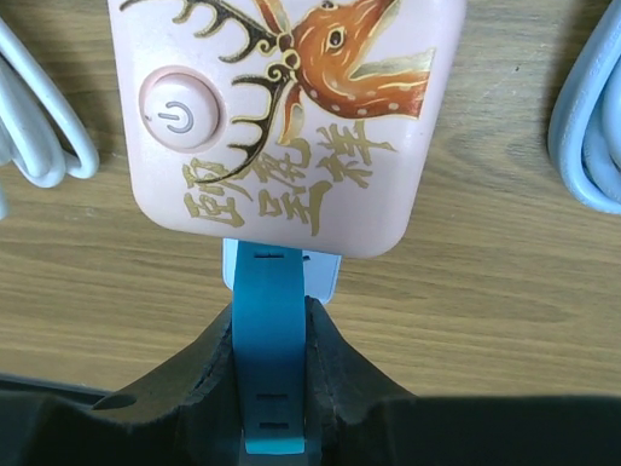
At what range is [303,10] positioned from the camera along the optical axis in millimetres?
71

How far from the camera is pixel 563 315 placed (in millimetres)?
214

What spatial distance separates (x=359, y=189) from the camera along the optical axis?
8.8 cm

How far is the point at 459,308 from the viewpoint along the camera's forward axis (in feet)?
0.713

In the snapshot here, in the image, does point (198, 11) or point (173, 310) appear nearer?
point (198, 11)

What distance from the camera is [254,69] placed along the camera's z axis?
77 millimetres

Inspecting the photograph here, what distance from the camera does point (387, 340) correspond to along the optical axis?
235 mm

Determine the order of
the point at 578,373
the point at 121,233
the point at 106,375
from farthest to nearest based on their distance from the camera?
the point at 106,375, the point at 578,373, the point at 121,233

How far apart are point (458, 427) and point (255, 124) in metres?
0.063

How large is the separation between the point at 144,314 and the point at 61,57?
0.423 feet

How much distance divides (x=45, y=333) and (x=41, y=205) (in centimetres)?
9.3

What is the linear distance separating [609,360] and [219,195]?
0.717ft

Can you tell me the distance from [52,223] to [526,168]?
0.660 feet

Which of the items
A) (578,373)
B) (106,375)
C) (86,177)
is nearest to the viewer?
(86,177)

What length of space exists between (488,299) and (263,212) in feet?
0.499

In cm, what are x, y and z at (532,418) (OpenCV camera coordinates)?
(1.5, 1.3, 3.3)

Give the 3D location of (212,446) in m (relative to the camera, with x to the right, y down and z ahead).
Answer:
(-0.019, 0.040, 0.088)

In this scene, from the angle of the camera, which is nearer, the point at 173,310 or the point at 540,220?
the point at 540,220

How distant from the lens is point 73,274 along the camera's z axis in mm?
232

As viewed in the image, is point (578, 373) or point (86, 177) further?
point (578, 373)

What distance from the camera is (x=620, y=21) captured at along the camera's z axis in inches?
5.25

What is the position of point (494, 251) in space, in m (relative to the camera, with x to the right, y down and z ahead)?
(0.075, 0.007, 0.198)

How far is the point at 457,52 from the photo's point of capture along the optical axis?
0.155 m
